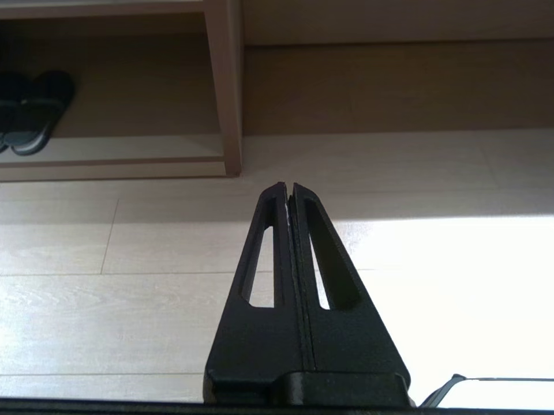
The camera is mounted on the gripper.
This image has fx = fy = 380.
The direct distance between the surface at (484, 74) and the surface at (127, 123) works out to 1016 millimeters.
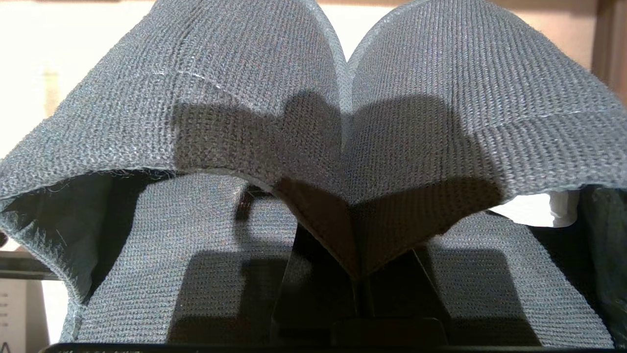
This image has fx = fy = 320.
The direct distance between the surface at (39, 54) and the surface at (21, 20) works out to 59 millimeters.
